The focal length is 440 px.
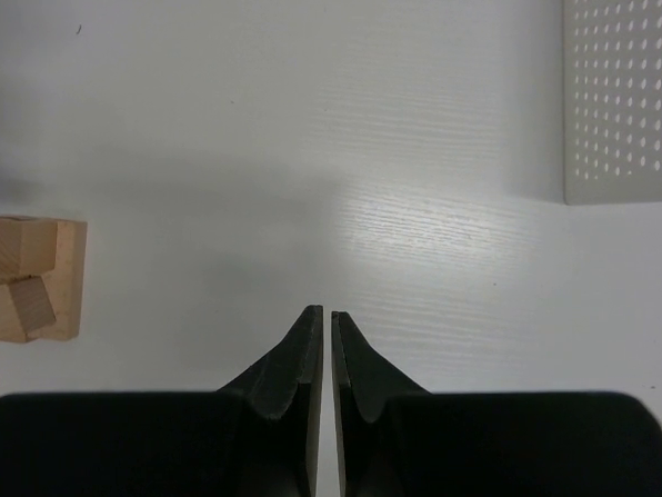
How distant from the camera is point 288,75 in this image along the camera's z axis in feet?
0.899

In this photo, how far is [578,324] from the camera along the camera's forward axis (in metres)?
0.289

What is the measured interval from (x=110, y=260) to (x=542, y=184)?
0.283 m

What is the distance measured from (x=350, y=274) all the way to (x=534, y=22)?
0.196m

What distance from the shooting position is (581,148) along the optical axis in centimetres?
26.2

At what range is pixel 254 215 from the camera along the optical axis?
0.279 metres

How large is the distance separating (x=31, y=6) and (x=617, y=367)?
0.441 meters

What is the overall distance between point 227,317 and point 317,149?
0.401 feet

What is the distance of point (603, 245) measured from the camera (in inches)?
11.25

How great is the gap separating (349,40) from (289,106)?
55 millimetres

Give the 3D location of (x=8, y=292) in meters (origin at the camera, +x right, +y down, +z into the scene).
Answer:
(-0.176, 0.024, 0.236)

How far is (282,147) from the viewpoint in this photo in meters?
0.277

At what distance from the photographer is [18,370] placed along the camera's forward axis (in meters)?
0.282

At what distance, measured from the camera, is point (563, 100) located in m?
0.279

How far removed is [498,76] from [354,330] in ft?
0.747

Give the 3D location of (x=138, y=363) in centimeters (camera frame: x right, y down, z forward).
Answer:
(-12.7, 7.5, 28.4)

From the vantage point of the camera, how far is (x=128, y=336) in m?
0.283

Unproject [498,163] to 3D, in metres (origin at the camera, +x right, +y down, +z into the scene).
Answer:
(0.107, -0.054, 0.280)
